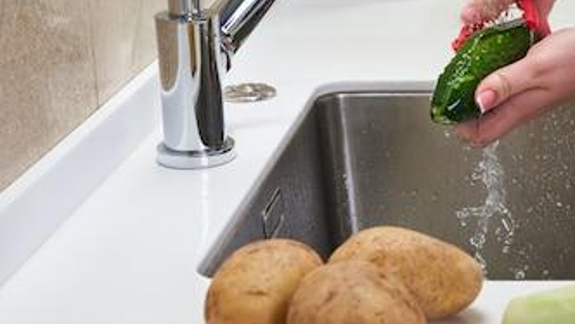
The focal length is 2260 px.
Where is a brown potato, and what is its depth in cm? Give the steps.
Pixel: (418, 267)
Edges: (352, 236), (477, 293)
Span in pixels = √((477 − 352)² + (293 − 236)²) = 137 px
Real span ≈ 7.6 cm
Distance from the camera = focal length × real span / span in pixels = 2260 × 7.6 / 137 = 125.4 cm
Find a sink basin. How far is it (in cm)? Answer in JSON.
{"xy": [563, 182], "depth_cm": 174.9}
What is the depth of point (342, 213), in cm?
173.1
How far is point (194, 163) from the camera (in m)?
1.503
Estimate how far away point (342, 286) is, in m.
1.169
